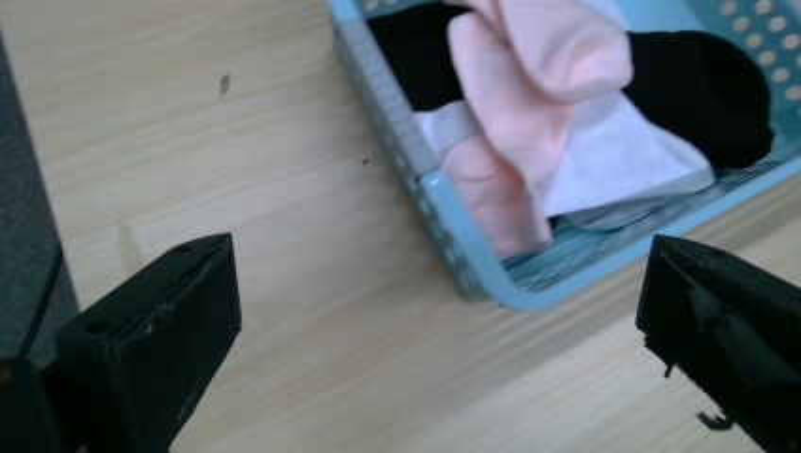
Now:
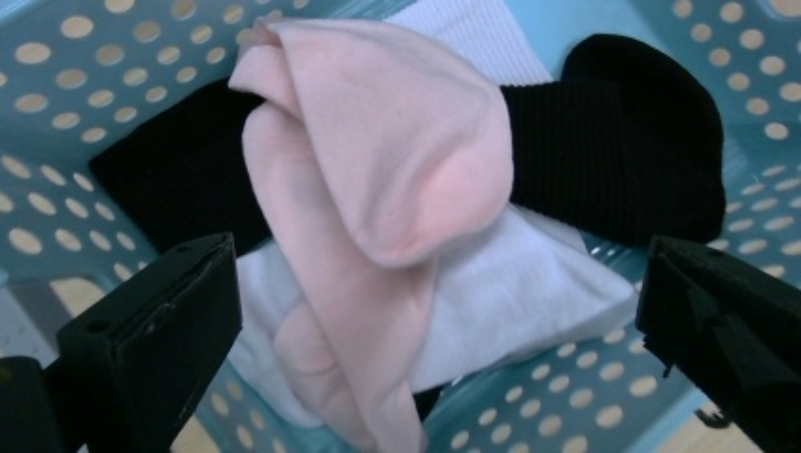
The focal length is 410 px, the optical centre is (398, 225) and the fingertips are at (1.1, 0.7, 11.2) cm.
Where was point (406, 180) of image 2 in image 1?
[573, 45]
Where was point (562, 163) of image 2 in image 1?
[662, 80]
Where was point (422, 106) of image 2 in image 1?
[581, 14]
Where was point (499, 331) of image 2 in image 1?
[607, 181]
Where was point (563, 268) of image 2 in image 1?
[660, 141]
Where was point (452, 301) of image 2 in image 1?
[575, 155]
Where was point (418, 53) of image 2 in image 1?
out of view
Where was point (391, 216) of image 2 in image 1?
[563, 62]
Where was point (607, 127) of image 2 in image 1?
[693, 65]
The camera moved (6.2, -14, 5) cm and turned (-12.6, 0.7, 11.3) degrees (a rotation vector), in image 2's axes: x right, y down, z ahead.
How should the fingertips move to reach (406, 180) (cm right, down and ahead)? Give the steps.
In image 1: (573, 45)
Lens distortion: small
Corrected for the turn = (573, 45) rotated by (12.6, -0.7, -11.3) degrees = (538, -111)
Shift in y = -111 - 180 = -291 px
Pixels from centre = -111 - 225 = -336 px
Depth = (focal length × move down - pixels from centre × move ahead) / shift = (410 × (-14) - (-336) × 5) / (-291) = (-5740 - (-1680)) / (-291) = -4060 / (-291) = 14.0 cm
Right of the camera = (x - centre x) × depth / focal length = (406 - 398) × 14.0 / 410 = 0.3 cm
Down from the camera = (y - centre y) × depth / focal length = (180 - 225) × 14.0 / 410 = -1.5 cm
Offset = (right, down, depth) - fingertips = (0.3, -1.5, 14.0) - (1.1, 0.7, 11.2) = (-0.8, -2.2, 2.8) cm
Between the fingers? no
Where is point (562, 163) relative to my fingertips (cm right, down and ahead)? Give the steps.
In image 1: (662, 80)
Lens distortion: small
Corrected for the turn = (662, 80) rotated by (12.6, -0.7, -11.3) degrees = (641, -87)
Shift in y = -87 - 163 = -250 px
Pixels from centre = -87 - 225 = -312 px
Depth = (focal length × move down - pixels from centre × move ahead) / shift = (410 × (-14) - (-312) × 5) / (-250) = (-5740 - (-1560)) / (-250) = -4180 / (-250) = 16.7 cm
Right of the camera = (x - centre x) × depth / focal length = (562 - 398) × 16.7 / 410 = 6.7 cm
Down from the camera = (y - centre y) × depth / focal length = (163 - 225) × 16.7 / 410 = -2.5 cm
Offset = (right, down, depth) - fingertips = (6.7, -2.5, 16.7) - (1.1, 0.7, 11.2) = (5.6, -3.2, 5.5) cm
Between the fingers? no
